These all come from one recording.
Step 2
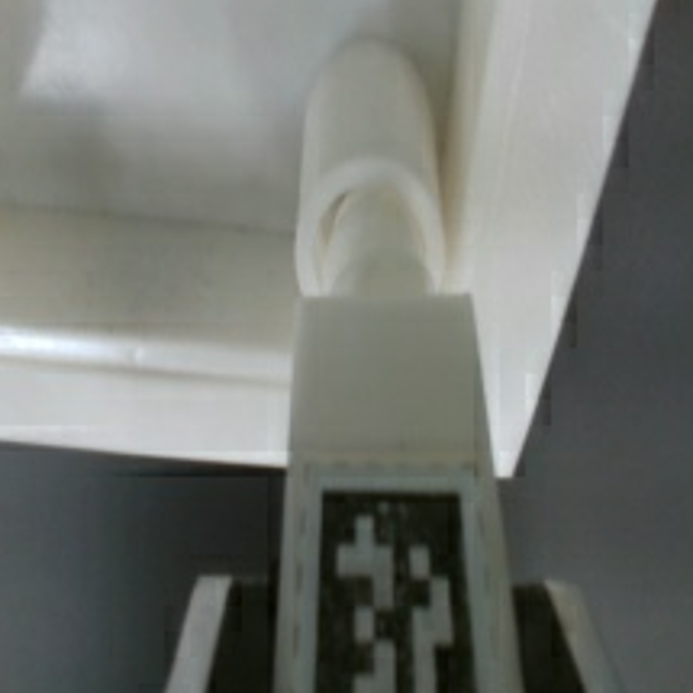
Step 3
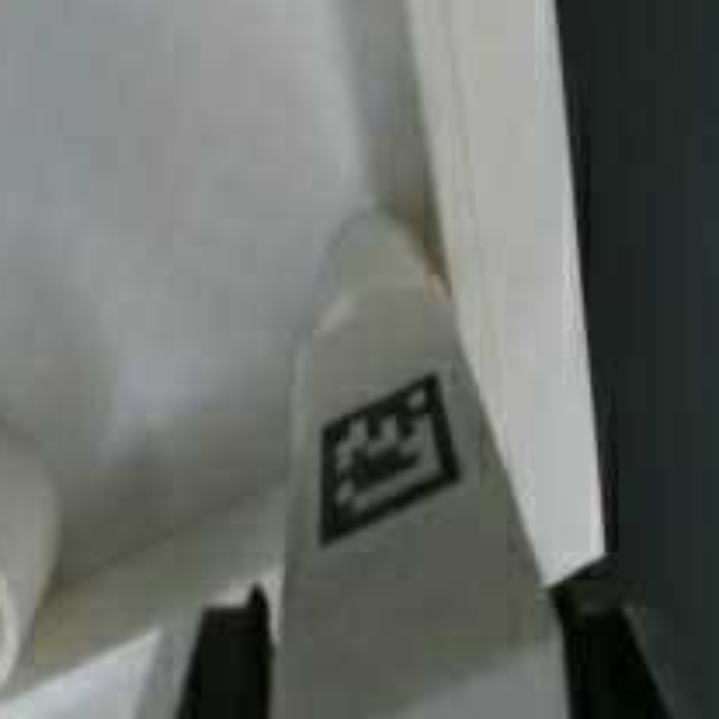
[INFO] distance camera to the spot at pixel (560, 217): 119 mm
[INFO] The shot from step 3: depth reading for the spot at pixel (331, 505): 80 mm
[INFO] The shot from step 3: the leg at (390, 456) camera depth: 82 mm
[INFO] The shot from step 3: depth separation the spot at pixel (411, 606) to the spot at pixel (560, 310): 61 mm
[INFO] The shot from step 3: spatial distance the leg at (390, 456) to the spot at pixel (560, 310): 61 mm
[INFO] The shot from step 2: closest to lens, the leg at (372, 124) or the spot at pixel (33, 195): The leg at (372, 124)
